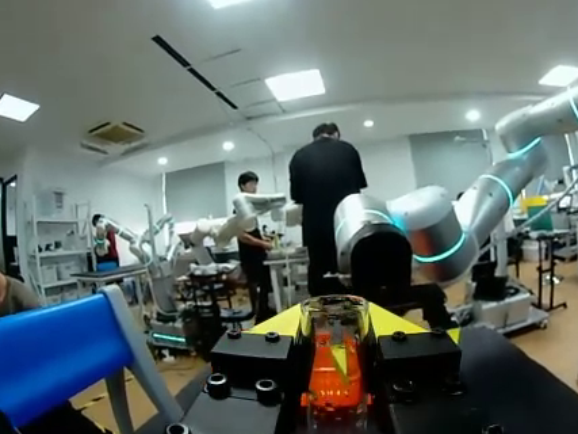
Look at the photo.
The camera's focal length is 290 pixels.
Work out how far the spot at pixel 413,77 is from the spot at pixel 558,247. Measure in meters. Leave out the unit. 3.38
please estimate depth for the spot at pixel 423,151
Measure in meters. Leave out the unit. 4.88
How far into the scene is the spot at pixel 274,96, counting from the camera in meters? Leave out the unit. 3.25
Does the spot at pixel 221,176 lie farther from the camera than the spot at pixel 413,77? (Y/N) Y.
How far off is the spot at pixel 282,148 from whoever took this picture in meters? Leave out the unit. 5.29
